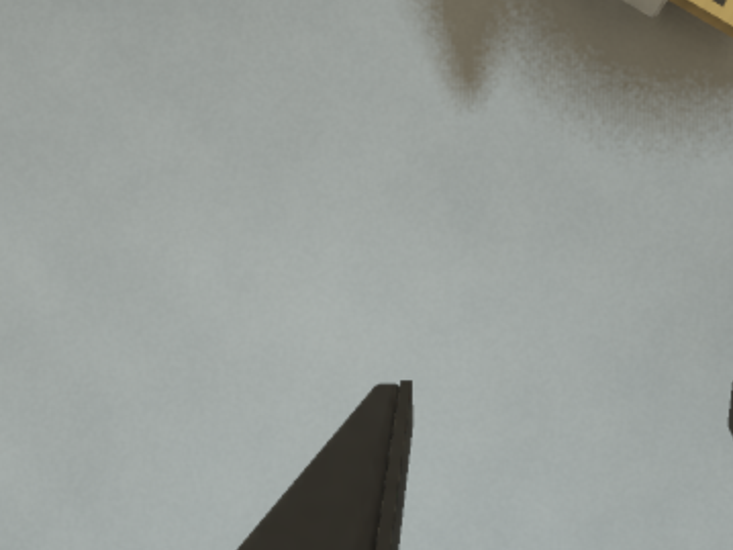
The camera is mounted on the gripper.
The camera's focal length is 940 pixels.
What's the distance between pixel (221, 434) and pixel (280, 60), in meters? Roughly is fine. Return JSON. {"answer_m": 0.06}
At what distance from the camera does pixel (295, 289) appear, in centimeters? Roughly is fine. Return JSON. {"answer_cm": 14}
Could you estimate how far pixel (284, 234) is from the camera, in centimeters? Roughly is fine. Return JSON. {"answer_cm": 14}
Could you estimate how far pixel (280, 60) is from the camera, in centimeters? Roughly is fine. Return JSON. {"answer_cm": 14}
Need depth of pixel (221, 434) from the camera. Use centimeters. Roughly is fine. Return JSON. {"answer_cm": 14}
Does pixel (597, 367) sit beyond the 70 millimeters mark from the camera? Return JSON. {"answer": true}
